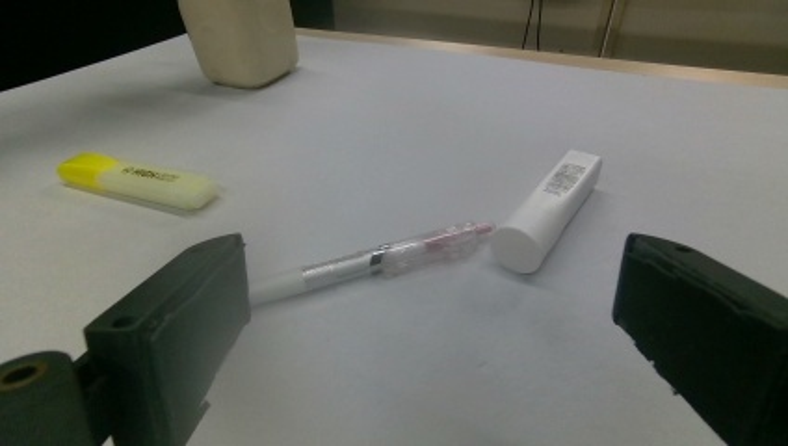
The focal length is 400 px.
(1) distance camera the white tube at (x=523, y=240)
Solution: The z-distance from the camera to the white tube at (x=523, y=240) is 17.5 cm.
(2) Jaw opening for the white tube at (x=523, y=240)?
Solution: Side to side, the width of the white tube at (x=523, y=240) is about 2.2 cm.
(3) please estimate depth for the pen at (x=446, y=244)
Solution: The z-distance from the camera to the pen at (x=446, y=244) is 19.6 cm.
